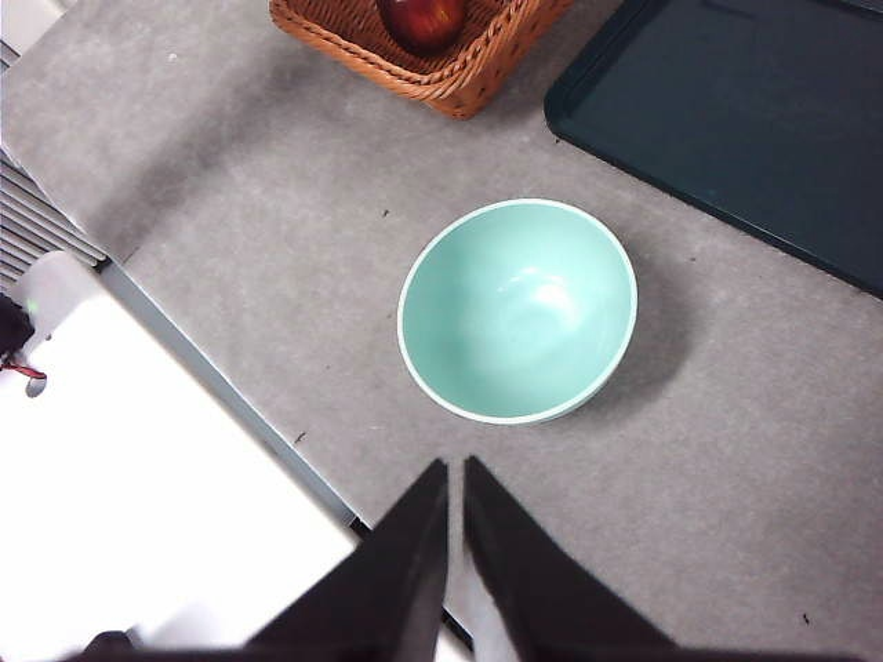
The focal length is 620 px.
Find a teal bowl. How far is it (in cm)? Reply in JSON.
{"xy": [518, 311], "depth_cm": 36.0}
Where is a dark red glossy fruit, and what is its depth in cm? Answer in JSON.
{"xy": [421, 21], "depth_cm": 42.1}
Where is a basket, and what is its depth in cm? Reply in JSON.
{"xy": [462, 76], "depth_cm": 36.6}
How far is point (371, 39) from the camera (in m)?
0.477
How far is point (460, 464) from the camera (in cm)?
34.3
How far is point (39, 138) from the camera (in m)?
0.577
